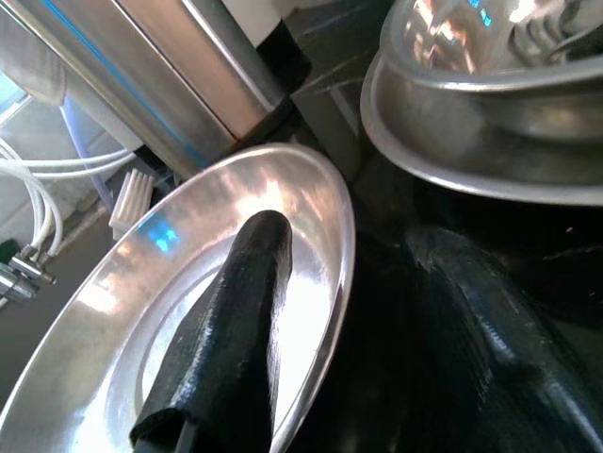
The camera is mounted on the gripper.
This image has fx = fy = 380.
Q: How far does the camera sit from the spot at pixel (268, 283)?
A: 0.071 meters
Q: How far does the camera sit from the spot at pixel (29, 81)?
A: 0.314 meters
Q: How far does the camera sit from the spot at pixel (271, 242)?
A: 0.084 meters
